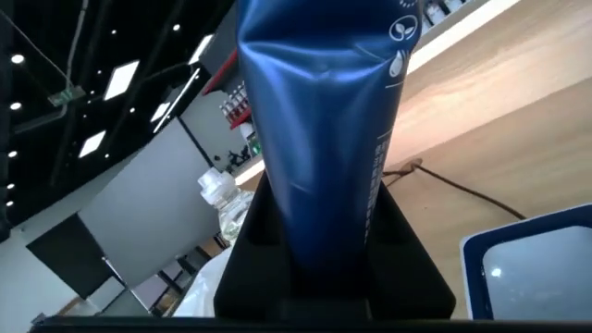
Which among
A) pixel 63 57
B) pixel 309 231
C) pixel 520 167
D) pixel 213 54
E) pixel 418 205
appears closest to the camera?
pixel 309 231

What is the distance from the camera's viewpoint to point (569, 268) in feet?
0.565

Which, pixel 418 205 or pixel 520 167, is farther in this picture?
pixel 418 205

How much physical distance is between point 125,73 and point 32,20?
1090 millimetres

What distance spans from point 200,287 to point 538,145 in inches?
17.83

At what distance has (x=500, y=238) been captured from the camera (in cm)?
21.4

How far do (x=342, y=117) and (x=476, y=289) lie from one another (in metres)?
0.206

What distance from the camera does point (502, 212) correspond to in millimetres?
321

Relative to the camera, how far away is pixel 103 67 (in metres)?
3.487

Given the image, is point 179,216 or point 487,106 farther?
point 179,216

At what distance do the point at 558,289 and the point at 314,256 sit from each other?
0.574ft

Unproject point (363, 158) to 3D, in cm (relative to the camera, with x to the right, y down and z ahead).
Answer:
(1.3, -0.1, 5.9)

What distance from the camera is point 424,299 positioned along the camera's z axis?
66mm

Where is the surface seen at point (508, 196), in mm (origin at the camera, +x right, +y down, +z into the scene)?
(234, 34, 332)

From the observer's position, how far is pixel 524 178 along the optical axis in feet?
1.098

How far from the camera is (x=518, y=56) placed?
1.422 ft

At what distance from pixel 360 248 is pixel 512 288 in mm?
169

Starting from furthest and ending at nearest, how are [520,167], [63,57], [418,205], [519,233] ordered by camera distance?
[63,57] → [418,205] → [520,167] → [519,233]

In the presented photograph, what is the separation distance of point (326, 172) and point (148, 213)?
0.851 metres

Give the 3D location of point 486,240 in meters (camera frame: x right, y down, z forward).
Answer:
(0.139, 0.055, 0.221)

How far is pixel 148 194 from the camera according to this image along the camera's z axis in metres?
0.779

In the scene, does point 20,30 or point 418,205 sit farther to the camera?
point 20,30

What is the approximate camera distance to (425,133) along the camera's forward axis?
0.562 meters
